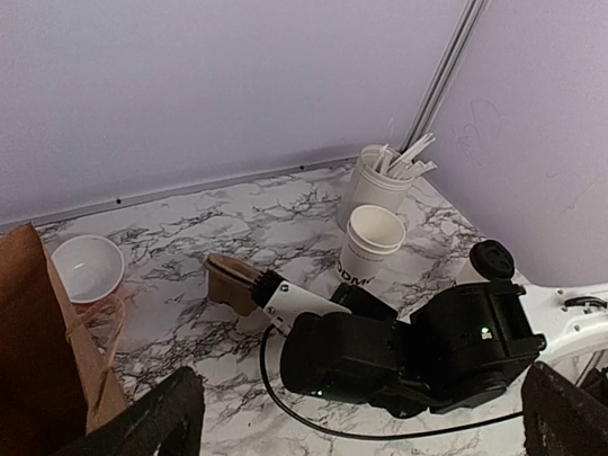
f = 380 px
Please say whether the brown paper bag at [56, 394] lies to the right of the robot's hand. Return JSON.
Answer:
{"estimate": false}
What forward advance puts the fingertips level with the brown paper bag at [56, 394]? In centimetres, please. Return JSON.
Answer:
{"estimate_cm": 10.2}
